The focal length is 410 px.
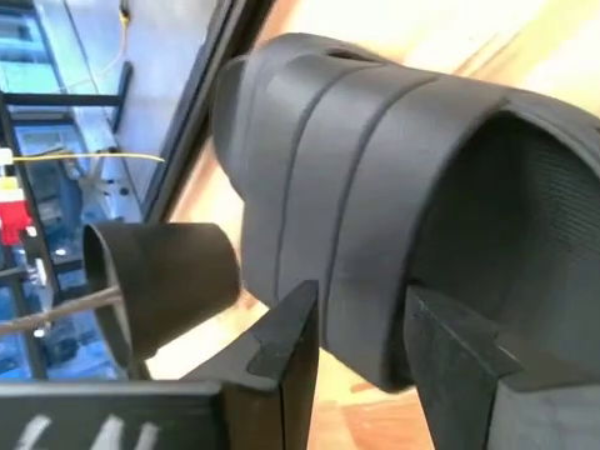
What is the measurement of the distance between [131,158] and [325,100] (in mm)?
3412

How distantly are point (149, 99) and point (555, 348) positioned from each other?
9.661 ft

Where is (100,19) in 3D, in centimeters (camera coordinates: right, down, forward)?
(-148.8, -154.0, 310.5)

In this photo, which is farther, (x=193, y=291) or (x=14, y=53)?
(x=14, y=53)

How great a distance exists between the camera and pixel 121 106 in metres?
3.172

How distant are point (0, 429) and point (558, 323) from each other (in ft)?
0.468

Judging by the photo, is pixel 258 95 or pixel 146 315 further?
pixel 146 315

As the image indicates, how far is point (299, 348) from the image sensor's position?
0.223 feet

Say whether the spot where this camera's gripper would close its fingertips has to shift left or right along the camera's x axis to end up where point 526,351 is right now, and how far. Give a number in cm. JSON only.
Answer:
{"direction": "right", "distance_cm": 2.0}

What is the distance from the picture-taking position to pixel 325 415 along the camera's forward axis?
292 millimetres

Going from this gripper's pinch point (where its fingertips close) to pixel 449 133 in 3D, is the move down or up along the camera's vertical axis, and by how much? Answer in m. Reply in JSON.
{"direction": "up", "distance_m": 0.041}

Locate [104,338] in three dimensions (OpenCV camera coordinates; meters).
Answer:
(-0.171, 0.099, 0.364)

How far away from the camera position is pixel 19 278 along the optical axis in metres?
3.256

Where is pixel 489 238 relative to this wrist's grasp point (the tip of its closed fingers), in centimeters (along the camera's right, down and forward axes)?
(4.4, -1.4, 2.0)

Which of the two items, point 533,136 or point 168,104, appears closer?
point 533,136

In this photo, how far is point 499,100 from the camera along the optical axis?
0.325 ft

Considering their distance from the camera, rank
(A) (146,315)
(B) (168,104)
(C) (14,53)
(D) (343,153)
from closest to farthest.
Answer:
1. (D) (343,153)
2. (A) (146,315)
3. (B) (168,104)
4. (C) (14,53)

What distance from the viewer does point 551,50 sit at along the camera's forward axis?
134 mm

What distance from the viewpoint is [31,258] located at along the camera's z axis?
2.073 meters

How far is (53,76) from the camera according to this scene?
3777mm

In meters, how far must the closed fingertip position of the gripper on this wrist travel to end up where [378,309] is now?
0.005

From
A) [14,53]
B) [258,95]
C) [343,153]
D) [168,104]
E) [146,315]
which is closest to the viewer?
[343,153]

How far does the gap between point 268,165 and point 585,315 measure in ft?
0.362

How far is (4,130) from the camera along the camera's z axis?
2.327m

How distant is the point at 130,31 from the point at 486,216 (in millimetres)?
3150

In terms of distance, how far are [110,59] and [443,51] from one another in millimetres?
3456

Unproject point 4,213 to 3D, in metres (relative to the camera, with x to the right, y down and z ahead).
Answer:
(-1.464, -0.059, 2.087)
